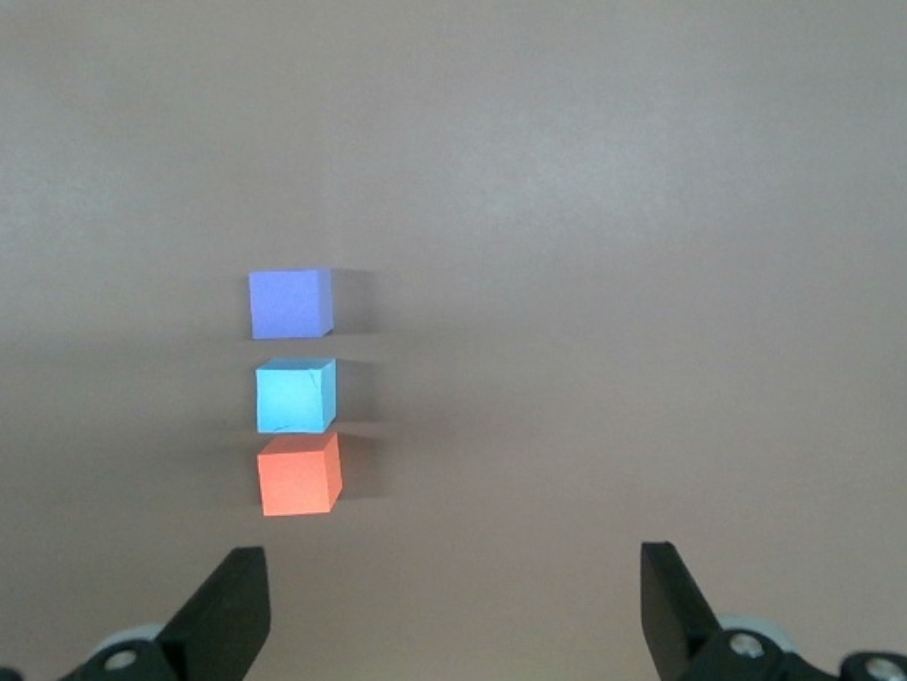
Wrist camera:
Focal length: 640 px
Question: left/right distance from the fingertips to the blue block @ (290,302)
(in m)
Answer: The lateral shift required before the jaws line up with the blue block @ (290,302) is 0.169 m to the left.

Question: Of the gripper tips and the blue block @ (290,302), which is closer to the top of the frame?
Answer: The blue block @ (290,302) is nearer the top of the frame than the gripper tips.

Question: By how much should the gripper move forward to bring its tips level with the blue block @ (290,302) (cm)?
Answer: Projected onto the approach axis, the distance from the fingertips to the blue block @ (290,302) comes to 40.9 cm.

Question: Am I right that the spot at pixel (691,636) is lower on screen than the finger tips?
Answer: Yes.

